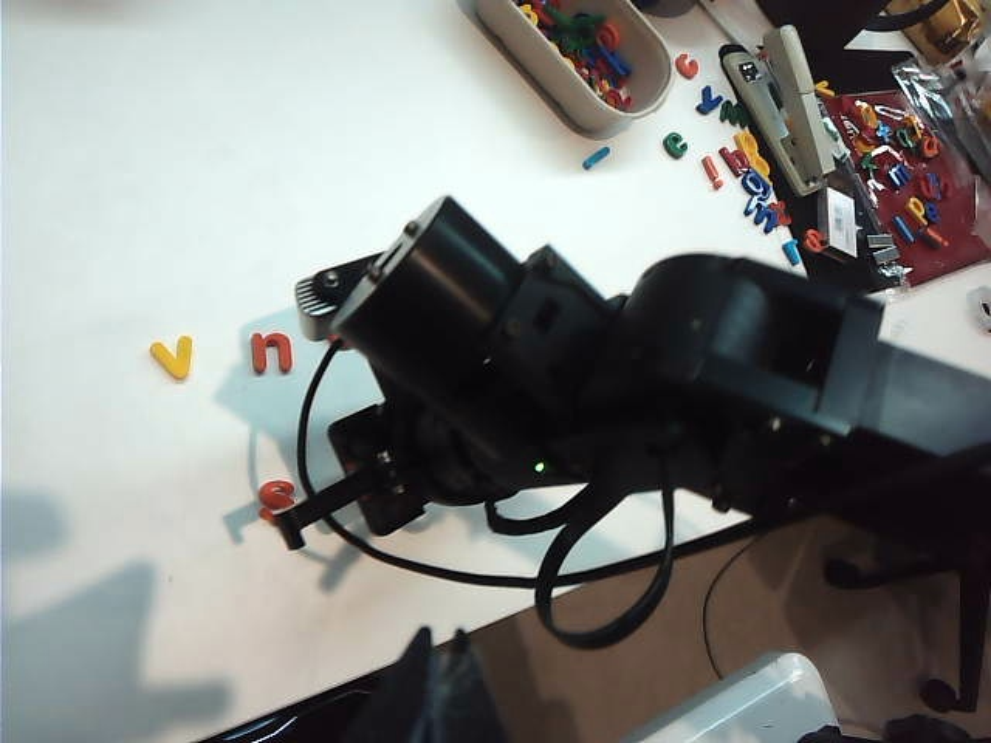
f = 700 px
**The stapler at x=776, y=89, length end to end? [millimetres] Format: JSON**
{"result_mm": 149}

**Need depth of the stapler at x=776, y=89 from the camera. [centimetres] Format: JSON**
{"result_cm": 70.6}

